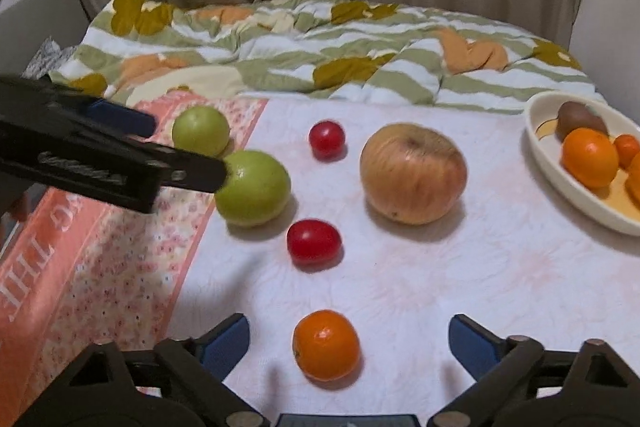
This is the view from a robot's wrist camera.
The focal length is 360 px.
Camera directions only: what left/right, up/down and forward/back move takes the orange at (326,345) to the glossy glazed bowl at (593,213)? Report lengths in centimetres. 20.4 cm to the right, 7.1 cm up, 6.4 cm forward
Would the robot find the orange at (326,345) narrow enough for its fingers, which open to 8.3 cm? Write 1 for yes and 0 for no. 1
